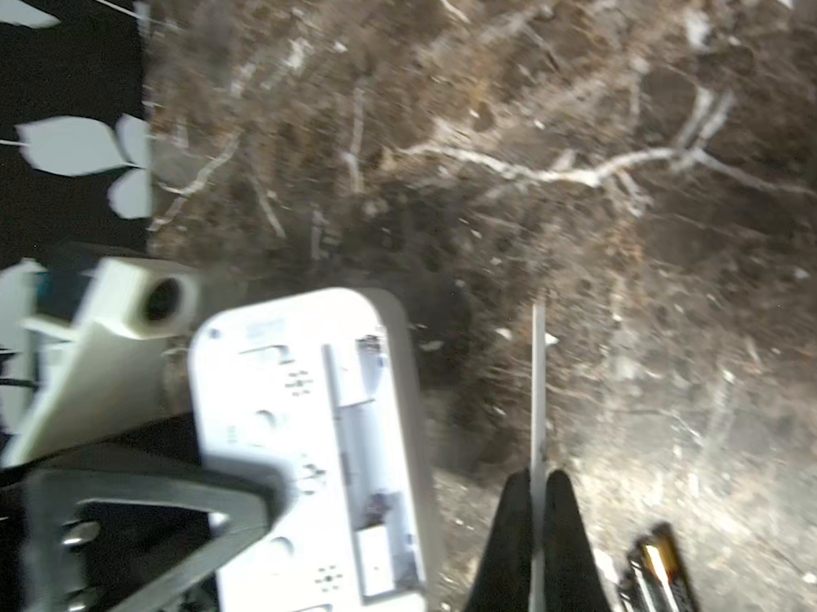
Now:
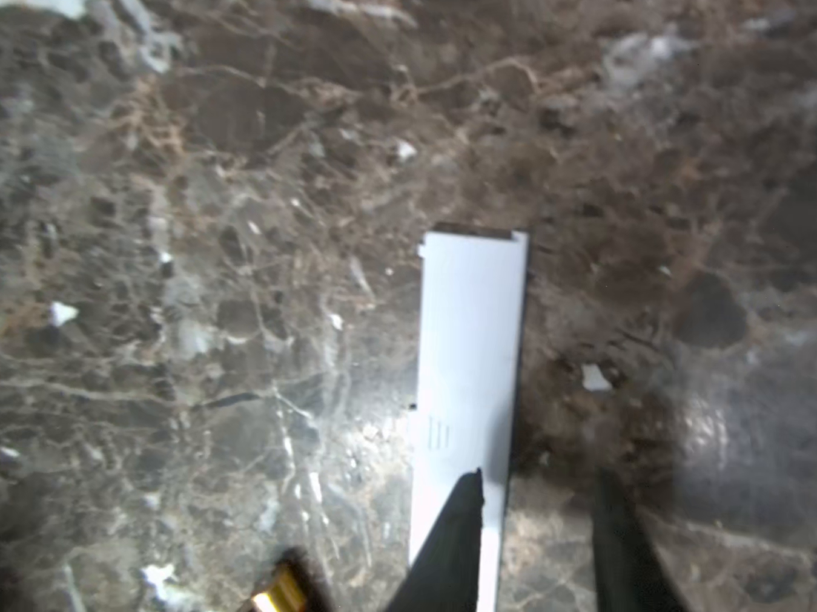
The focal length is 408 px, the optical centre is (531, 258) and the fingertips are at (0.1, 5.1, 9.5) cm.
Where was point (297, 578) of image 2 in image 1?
[670, 548]
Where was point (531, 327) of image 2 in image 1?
out of view
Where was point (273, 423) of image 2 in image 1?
[669, 433]
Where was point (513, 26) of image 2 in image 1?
out of view
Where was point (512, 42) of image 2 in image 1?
out of view
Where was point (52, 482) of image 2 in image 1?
[518, 435]
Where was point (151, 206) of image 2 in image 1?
[614, 287]
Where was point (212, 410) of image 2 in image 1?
[628, 415]
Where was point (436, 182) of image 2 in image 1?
out of view
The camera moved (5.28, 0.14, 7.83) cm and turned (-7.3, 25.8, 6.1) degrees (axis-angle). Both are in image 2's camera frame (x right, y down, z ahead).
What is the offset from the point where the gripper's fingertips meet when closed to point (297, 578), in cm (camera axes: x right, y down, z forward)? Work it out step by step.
Same point in image 1: (670, 548)
Lens distortion: small
Without the rotation = (670, 548) rotated by (7.3, -25.8, -6.1) degrees = (502, 457)
Parallax in x = 502 − 297 = 205 px
Pixels from centre = 502 − 531 = -29 px
Depth = (focal length × move right − pixels from centre × move ahead) ÷ parallax = (408 × 5.28 − (-29) × 7.83) ÷ 205 = (2154.24 − (-227.07)) ÷ 205 = 2381.31 ÷ 205 = 11.6 cm
Right of the camera ≈ -6.7 cm
Down from the camera ≈ 8.5 cm
Offset = (right, down, depth) − fingertips = (-6.7, 8.5, 11.6) − (0.1, 5.1, 9.5) = (-6.8, 3.4, 2.1) cm
Between the fingers? no
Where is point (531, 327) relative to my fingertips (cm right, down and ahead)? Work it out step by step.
Same point in image 1: out of view, so can't triangulate
Estimated depth ≈ 9.9 cm
Right of the camera = (x − centre x) × depth ÷ focal length = (531 − 531) × 9.9 ÷ 408 = 0.0 cm
Down from the camera = (y − centre y) × depth ÷ focal length = (327 − 258) × 9.9 ÷ 408 = 1.7 cm
Offset = (right, down, depth) − fingertips = (0.0, 1.7, 9.9) − (0.1, 5.1, 9.5) = (-0.1, -3.4, 0.4) cm
Between the fingers? no
